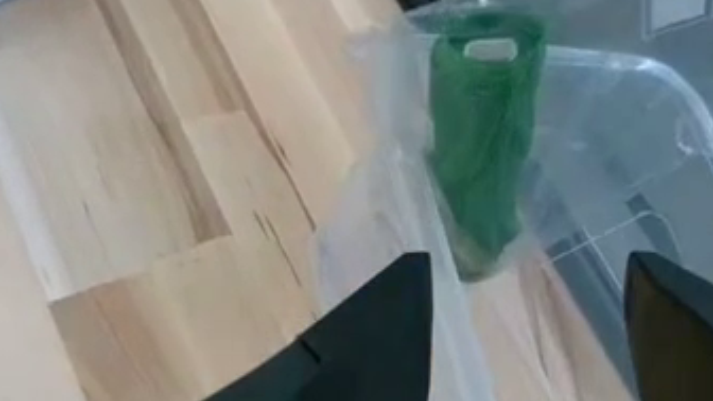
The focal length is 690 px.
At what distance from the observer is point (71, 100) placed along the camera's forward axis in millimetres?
373

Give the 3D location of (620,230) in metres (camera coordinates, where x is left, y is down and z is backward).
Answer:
(-0.153, 0.017, -0.383)

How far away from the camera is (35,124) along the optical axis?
14.20 inches

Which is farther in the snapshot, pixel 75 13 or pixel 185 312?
pixel 75 13

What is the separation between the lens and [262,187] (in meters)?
0.390

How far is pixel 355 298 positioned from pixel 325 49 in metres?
0.381

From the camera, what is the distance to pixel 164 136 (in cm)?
38.2

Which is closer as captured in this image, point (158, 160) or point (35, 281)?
point (35, 281)

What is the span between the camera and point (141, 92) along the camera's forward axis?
39.0cm

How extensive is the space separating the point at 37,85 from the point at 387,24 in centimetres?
22.2

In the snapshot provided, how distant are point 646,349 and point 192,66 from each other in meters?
0.356

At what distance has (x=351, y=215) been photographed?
1.303 feet

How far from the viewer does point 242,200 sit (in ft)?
1.254

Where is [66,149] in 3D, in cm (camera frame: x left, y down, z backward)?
(13.9, -2.5, -36.0)

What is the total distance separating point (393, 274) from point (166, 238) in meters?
0.281

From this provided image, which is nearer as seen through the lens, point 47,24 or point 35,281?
point 35,281

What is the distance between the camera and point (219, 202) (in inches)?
14.85
